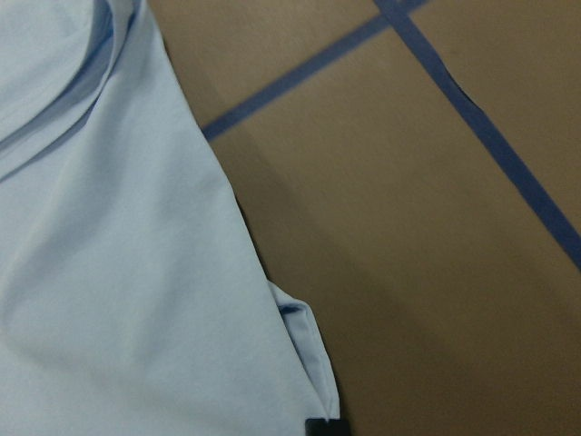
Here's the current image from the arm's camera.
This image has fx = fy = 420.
[INFO] shirt (x, y): (108, 273)
